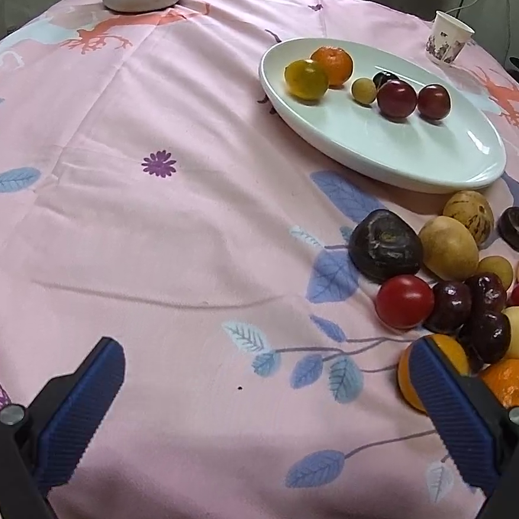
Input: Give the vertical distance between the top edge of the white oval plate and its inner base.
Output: approximately 1.1 in
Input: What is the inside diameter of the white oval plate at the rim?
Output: approximately 9.6 in
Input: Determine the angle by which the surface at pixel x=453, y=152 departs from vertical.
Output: approximately 86 degrees
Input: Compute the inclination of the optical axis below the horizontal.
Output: approximately 53 degrees
